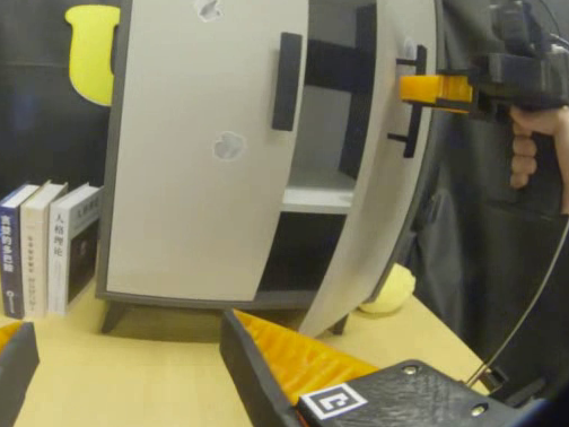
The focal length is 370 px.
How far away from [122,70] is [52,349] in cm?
54.9

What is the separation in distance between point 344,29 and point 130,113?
620 mm

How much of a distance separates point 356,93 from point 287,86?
431 mm

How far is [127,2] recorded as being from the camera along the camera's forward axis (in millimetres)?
383

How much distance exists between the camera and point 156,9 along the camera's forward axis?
402mm

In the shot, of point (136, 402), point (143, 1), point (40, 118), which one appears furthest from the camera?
point (40, 118)

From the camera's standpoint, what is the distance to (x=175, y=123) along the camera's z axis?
47.6 cm

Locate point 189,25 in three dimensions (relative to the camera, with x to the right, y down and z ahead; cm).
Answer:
(-11.4, -29.5, 42.7)

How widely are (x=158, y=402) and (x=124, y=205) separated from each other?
0.370 meters

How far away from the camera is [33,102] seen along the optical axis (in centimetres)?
72.8

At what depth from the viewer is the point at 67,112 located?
77.9 cm

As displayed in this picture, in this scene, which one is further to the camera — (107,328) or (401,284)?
(401,284)

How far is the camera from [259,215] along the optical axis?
57.5 centimetres

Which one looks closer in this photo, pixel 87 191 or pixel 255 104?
pixel 255 104

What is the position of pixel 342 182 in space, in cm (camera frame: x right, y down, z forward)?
(13.2, -7.2, 80.6)

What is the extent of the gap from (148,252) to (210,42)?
0.378 meters

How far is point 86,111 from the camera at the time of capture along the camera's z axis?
31.48 inches

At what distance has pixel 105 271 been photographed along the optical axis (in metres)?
0.540

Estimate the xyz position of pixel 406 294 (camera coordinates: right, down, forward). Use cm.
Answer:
(33.1, 23.5, 87.3)

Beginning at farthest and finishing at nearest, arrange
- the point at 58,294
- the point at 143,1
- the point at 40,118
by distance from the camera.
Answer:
the point at 40,118 → the point at 58,294 → the point at 143,1

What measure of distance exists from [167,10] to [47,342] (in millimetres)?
664

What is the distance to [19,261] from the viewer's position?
504 millimetres
